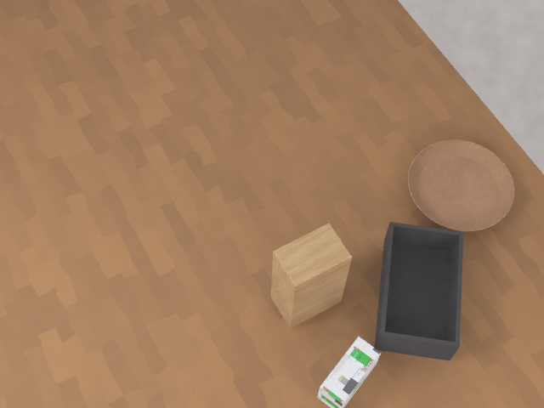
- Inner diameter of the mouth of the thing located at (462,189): 14.1 centimeters
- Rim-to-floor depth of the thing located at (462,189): 1.5 centimeters
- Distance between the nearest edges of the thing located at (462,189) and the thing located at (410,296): 1.9 centimeters
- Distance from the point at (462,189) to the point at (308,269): 31.5 centimeters
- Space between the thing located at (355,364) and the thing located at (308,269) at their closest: 6.0 centimeters
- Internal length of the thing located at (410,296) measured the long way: 14.1 centimeters
